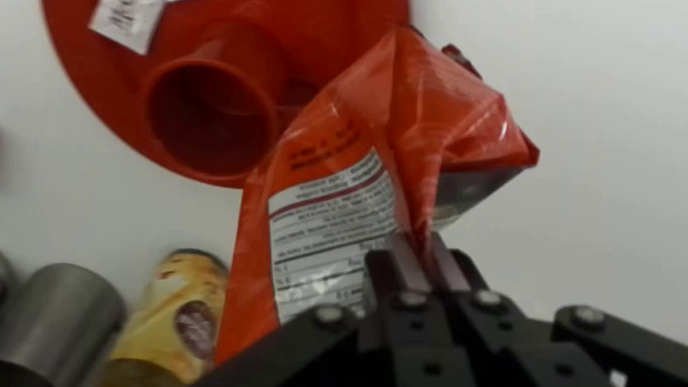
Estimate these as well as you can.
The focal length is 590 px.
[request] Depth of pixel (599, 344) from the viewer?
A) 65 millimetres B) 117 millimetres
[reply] B
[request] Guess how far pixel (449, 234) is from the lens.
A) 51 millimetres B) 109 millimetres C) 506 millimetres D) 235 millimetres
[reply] C
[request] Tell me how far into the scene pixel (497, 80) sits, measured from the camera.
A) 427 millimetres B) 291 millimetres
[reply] A
